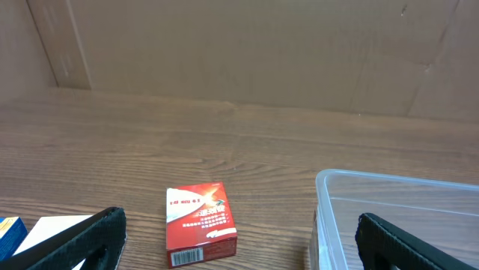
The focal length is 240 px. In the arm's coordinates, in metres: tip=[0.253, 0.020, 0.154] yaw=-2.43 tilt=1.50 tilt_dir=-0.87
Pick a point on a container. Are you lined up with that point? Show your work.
Container: pixel (429, 206)
Where the gripper would land, going straight down: below the picture
Error right in the picture: about 0.199 m
Error up in the picture: about 0.108 m
Picture right, in the arm's axes = (cos(yaw), sin(yaw)) = (cos(-2.43), sin(-2.43)) = (-0.757, -0.653)
Picture up, in the arm's axes = (-sin(yaw), cos(yaw)) = (0.653, -0.757)
Move = error right * picture right + error up * picture up = 0.199 * (-0.757, -0.653) + 0.108 * (0.653, -0.757) = (-0.080, -0.212) m
Goal = tip + move = (0.253, 0.020) + (-0.080, -0.212) = (0.173, -0.192) m
Length of the move = sqrt((-0.080)^2 + (-0.212)^2) = 0.227 m
Lined up (within 0.02 m)? 0.227 >= 0.02, so no
